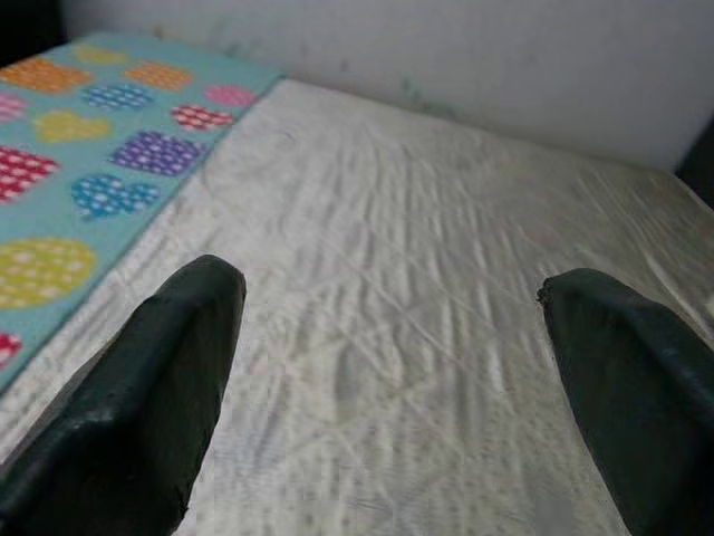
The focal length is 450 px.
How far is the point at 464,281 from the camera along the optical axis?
28.27 inches

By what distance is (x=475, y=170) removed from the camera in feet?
3.523

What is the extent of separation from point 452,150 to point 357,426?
2.744 ft

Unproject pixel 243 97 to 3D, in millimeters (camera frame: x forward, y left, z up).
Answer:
(1102, 273, 404)

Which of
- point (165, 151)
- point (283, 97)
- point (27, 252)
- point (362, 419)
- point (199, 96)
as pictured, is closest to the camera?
point (362, 419)

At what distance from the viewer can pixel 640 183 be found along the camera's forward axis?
1231mm

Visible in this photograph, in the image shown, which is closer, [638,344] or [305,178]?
[638,344]

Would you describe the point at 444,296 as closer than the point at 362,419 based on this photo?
No

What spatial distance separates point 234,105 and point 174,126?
18.5 cm

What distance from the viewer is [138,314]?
7.0 cm

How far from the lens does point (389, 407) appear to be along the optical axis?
0.505 meters

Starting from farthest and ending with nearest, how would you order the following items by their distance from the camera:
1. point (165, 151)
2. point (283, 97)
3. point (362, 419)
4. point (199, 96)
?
point (283, 97) > point (199, 96) > point (165, 151) > point (362, 419)

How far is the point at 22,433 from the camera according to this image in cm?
41.1

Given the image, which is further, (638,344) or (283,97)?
(283,97)

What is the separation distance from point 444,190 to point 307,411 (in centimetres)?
61.2

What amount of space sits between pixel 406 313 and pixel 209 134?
0.577 metres

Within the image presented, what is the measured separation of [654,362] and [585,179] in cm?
126.6

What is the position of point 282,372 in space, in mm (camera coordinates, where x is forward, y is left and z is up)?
(513, 83, -122)

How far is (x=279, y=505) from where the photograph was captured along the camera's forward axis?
403mm

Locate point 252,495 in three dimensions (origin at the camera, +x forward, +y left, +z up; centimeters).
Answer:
(40.5, 9.2, -20.6)

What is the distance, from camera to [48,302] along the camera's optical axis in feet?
1.727

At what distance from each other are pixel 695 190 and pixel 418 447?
48.50 inches

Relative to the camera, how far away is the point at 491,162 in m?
1.133
